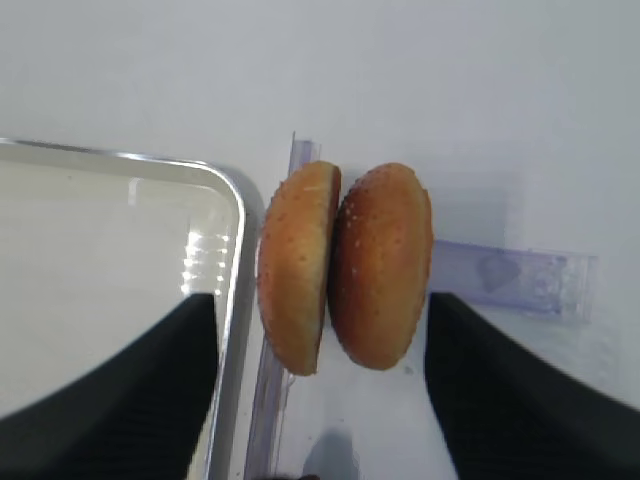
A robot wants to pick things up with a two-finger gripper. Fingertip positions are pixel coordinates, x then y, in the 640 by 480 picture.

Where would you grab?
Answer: [[235, 258], [353, 270]]

